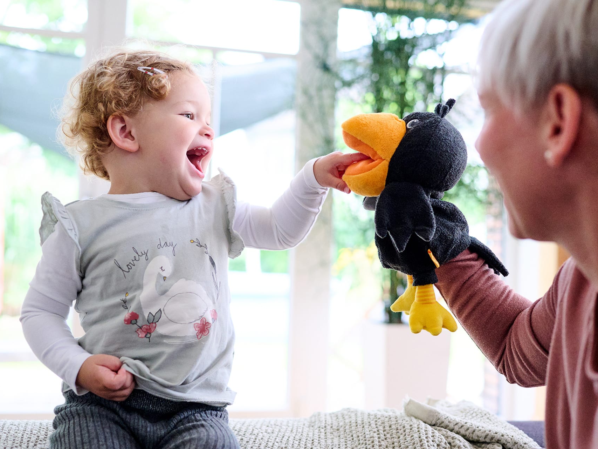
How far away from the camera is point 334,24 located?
8.70 feet

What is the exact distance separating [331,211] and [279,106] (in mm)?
582

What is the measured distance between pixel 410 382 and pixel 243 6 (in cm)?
195

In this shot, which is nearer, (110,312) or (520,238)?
(520,238)

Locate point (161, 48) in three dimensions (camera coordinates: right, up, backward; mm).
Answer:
(-611, 781, -2411)

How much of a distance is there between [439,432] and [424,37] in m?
1.88

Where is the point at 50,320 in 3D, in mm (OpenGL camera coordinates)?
(-486, -187, -1063)

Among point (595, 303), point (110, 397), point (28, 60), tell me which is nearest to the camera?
point (595, 303)

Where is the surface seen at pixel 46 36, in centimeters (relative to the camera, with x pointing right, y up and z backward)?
(-114, 85, -247)

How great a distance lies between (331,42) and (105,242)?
189 centimetres

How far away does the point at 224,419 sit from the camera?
1088 millimetres

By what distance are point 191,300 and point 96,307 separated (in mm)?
190

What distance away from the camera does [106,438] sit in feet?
3.17

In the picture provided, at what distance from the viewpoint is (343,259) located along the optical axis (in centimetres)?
274

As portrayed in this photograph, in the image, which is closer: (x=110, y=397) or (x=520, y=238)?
(x=520, y=238)

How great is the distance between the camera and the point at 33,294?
1075 mm

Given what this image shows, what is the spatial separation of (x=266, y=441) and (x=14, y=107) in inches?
79.8

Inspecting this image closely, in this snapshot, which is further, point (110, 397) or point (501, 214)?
point (501, 214)

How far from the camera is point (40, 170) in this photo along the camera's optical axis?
2499mm

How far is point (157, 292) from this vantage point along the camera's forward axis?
3.52ft

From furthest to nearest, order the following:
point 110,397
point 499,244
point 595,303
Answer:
point 499,244, point 110,397, point 595,303

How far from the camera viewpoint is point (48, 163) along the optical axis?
98.4 inches

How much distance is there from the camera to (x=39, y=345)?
104 centimetres
